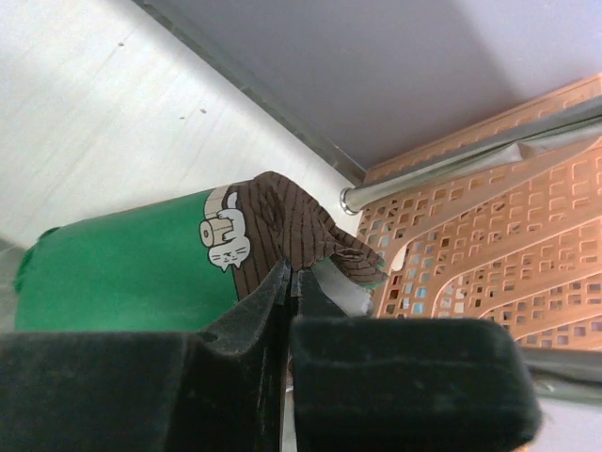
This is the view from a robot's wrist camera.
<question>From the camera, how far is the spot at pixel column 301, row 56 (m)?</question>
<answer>Its depth is about 0.390m.</answer>
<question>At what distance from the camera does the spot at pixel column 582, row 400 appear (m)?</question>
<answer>It's roughly 0.162m from the lens.</answer>
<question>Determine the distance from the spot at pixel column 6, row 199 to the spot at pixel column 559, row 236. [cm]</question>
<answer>approx 53.2cm</answer>
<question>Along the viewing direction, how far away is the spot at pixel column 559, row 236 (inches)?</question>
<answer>I'd say 17.4in.</answer>
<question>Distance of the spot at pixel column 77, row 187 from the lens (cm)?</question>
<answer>I'd say 23.8cm.</answer>
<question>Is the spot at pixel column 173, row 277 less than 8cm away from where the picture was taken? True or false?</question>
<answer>False</answer>
